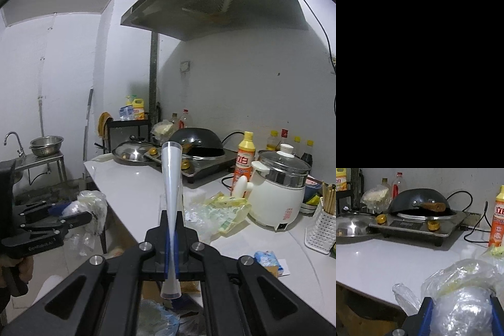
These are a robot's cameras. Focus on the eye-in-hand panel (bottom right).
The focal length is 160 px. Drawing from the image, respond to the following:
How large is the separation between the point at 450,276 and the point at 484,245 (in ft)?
1.695

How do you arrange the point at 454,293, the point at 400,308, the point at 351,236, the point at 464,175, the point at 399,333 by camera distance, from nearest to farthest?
1. the point at 399,333
2. the point at 454,293
3. the point at 400,308
4. the point at 351,236
5. the point at 464,175

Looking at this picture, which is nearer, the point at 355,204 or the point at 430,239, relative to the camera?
the point at 430,239

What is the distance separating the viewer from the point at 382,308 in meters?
0.524

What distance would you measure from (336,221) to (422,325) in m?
0.698

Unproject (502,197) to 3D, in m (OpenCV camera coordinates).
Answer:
(0.241, -0.168, 0.430)

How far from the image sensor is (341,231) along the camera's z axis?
634 mm

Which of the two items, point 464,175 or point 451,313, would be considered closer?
point 451,313

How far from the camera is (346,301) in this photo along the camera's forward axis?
0.563 metres

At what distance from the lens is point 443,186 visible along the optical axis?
866 millimetres

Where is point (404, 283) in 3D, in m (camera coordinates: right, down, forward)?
(-0.037, 0.071, 0.372)

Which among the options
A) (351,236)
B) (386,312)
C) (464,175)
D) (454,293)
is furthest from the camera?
(464,175)

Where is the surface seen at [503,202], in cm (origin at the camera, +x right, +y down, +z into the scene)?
(24.4, -15.4, 42.9)

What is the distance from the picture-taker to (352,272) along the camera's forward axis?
417 mm

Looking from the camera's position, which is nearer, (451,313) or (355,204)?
(451,313)

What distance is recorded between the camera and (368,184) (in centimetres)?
109.0

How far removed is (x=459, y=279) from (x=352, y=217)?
66.9cm

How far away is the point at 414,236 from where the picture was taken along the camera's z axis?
0.574 metres

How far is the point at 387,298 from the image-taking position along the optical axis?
1.059ft

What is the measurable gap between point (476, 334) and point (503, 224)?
44.8cm

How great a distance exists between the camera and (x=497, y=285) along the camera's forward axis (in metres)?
0.113

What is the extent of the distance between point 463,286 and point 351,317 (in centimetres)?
69.7

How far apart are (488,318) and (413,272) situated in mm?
334
